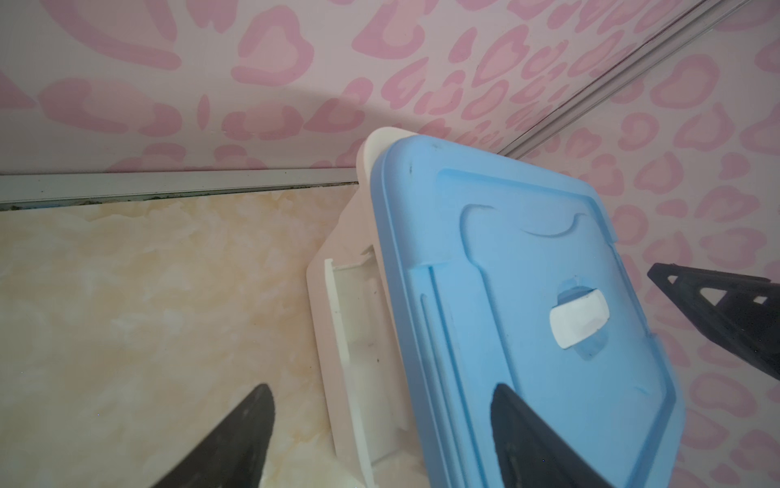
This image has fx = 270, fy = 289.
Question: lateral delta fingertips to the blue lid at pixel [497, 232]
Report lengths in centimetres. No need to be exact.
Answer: 8 cm right.

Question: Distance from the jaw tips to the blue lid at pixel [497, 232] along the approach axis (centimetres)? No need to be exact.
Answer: Approx. 10 cm.

